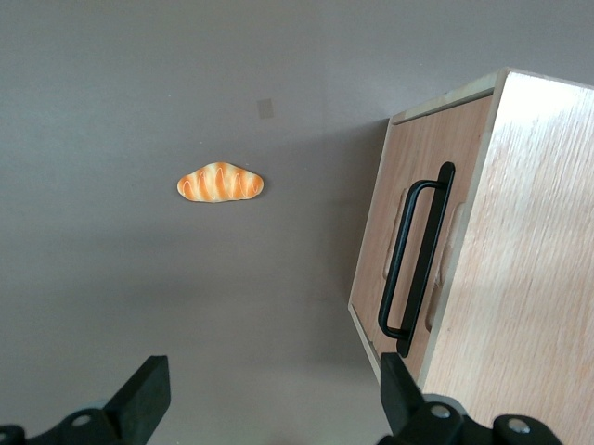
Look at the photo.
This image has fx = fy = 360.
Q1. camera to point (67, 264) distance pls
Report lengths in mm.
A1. 617 millimeters

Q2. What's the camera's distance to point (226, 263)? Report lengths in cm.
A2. 62.6 centimeters

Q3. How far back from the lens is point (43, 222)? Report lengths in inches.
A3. 23.8 inches

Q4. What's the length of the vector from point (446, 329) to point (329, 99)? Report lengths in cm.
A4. 41.4 centimeters

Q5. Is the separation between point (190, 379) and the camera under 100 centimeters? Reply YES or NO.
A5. YES

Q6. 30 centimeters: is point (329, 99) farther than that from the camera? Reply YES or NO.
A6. YES

